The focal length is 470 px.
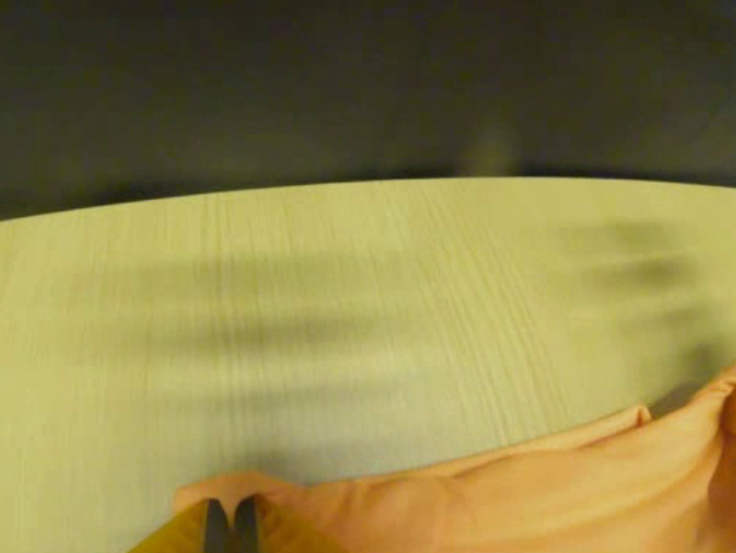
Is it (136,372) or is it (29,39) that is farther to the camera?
(136,372)

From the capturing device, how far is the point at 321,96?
23.4 centimetres

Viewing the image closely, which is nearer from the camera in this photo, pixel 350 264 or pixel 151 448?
pixel 151 448

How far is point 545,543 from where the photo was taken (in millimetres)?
175

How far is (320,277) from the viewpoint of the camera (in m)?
0.268

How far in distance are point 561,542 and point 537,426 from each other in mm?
75

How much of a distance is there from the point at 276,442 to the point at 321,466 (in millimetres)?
26

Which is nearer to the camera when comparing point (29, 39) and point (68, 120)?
point (29, 39)

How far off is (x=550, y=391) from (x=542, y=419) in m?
0.020

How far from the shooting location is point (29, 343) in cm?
21.0

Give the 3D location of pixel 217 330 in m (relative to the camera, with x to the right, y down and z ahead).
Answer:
(-0.080, 0.033, 0.236)

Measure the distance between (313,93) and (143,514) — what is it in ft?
0.839

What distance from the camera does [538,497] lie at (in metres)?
0.192

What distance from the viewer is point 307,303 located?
0.256m

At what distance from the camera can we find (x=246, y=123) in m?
0.238

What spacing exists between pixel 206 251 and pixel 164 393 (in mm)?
102

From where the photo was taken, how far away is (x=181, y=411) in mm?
205

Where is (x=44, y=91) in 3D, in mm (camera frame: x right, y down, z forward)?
(-150, -109, 169)

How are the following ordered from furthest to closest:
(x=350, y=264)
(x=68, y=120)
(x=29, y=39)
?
(x=350, y=264) > (x=68, y=120) > (x=29, y=39)

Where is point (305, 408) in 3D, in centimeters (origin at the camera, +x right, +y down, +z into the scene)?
(-2.8, 7.4, 21.9)

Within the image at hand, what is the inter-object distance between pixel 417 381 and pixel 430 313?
0.154 ft

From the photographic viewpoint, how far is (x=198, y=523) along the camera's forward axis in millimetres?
110

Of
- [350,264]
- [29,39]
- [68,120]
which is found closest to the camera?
[29,39]
